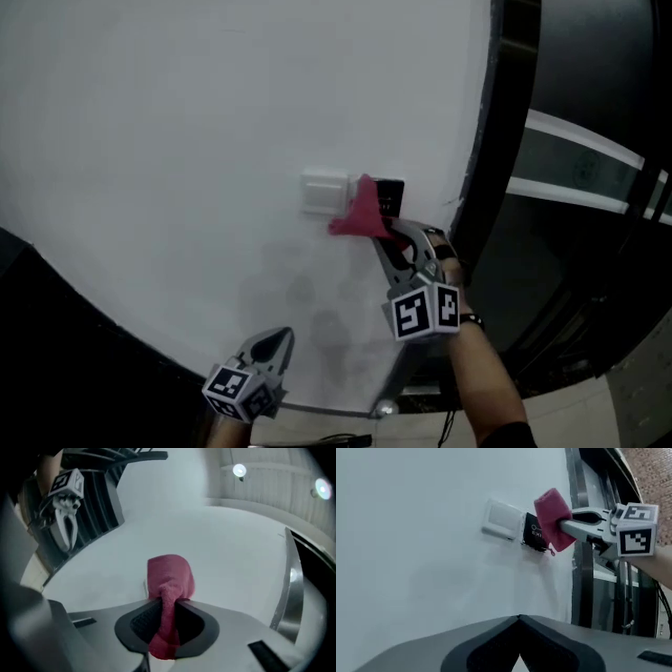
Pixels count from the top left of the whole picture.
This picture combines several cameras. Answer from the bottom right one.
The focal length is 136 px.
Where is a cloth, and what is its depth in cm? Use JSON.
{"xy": [552, 521], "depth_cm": 27.7}
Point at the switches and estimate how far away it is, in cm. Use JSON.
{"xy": [500, 521], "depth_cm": 30.8}
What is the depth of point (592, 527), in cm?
24.2
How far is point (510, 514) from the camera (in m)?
0.329
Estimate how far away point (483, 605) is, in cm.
25.5
